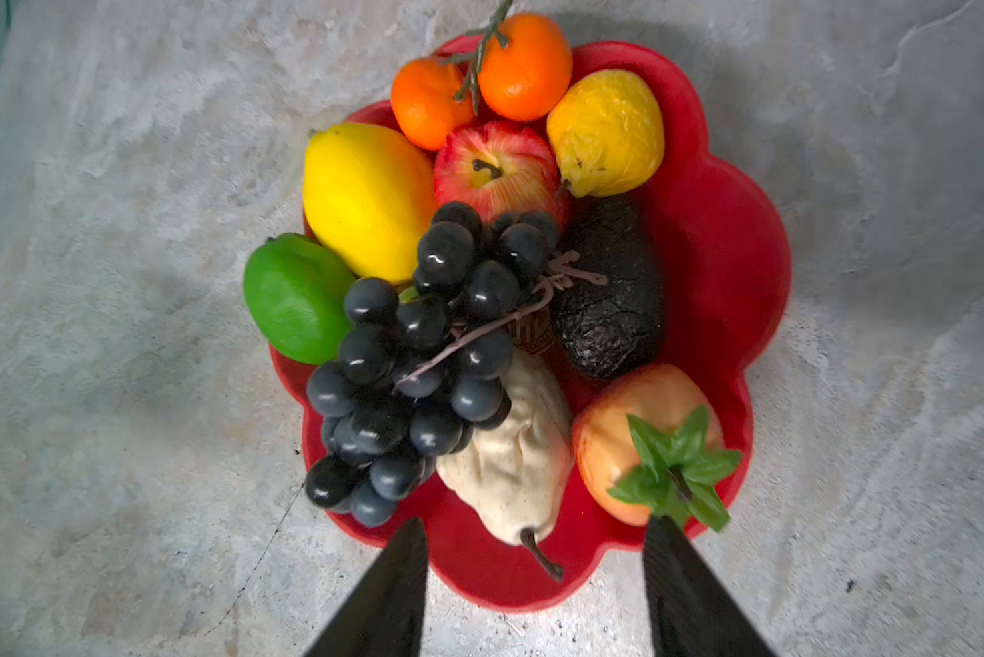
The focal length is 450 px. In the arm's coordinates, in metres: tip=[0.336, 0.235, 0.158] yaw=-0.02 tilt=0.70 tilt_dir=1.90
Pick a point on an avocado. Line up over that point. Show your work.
Avocado: pixel (609, 292)
Where the gripper would land: (585, 469)
Offset right in the picture ≈ 0.010 m
Offset up in the picture ≈ 0.064 m
Picture right, in the arm's axes = (cos(yaw), sin(yaw)) = (cos(-0.02), sin(-0.02)) = (1.000, -0.020)
Picture up, in the arm's axes = (-sin(yaw), cos(yaw)) = (0.020, 1.000)
Move = offset right × picture right + offset up × picture up = 0.010 × (1.000, -0.020) + 0.064 × (0.020, 1.000) = (0.011, 0.064) m
Goal = tip + move = (0.336, 0.235) + (0.011, 0.064) = (0.347, 0.299) m
Distance to move = √(0.011² + 0.064²) = 0.065 m
Lined up before the move (within 0.02 m)? 0.065 ≥ 0.02, so no
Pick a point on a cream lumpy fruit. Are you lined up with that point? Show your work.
Cream lumpy fruit: pixel (519, 445)
Where the gripper would land: (585, 469)
Offset right in the picture ≈ -0.027 m
Offset up in the picture ≈ 0.005 m
Picture right, in the arm's axes = (cos(yaw), sin(yaw)) = (cos(-0.02), sin(-0.02)) = (1.000, -0.020)
Picture up, in the arm's axes = (-sin(yaw), cos(yaw)) = (0.020, 1.000)
Move = offset right × picture right + offset up × picture up = -0.027 × (1.000, -0.020) + 0.005 × (0.020, 1.000) = (-0.027, 0.006) m
Goal = tip + move = (0.336, 0.235) + (-0.027, 0.006) = (0.309, 0.241) m
Distance to move = √((-0.027)² + 0.006²) = 0.028 m
Lined up (within 0.02 m)? 0.028 ≥ 0.02, so no
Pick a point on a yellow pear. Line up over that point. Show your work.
Yellow pear: pixel (605, 129)
Where the gripper would land: (585, 469)
Offset right in the picture ≈ 0.011 m
Offset up in the picture ≈ 0.127 m
Picture right, in the arm's axes = (cos(yaw), sin(yaw)) = (cos(-0.02), sin(-0.02)) = (1.000, -0.020)
Picture up, in the arm's axes = (-sin(yaw), cos(yaw)) = (0.020, 1.000)
Move = offset right × picture right + offset up × picture up = 0.011 × (1.000, -0.020) + 0.127 × (0.020, 1.000) = (0.014, 0.127) m
Goal = tip + move = (0.336, 0.235) + (0.014, 0.127) = (0.350, 0.362) m
Distance to move = √(0.014² + 0.127²) = 0.128 m
Lined up before the move (within 0.02 m)? 0.128 ≥ 0.02, so no
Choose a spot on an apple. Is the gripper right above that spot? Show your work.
Apple: pixel (492, 169)
Where the gripper would land: (585, 469)
Offset right in the picture ≈ -0.040 m
Offset up in the picture ≈ 0.117 m
Picture right, in the arm's axes = (cos(yaw), sin(yaw)) = (cos(-0.02), sin(-0.02)) = (1.000, -0.020)
Picture up, in the arm's axes = (-sin(yaw), cos(yaw)) = (0.020, 1.000)
Move = offset right × picture right + offset up × picture up = -0.040 × (1.000, -0.020) + 0.117 × (0.020, 1.000) = (-0.038, 0.118) m
Goal = tip + move = (0.336, 0.235) + (-0.038, 0.118) = (0.298, 0.353) m
Distance to move = √((-0.038)² + 0.118²) = 0.124 m
Lined up (within 0.02 m)? 0.124 ≥ 0.02, so no
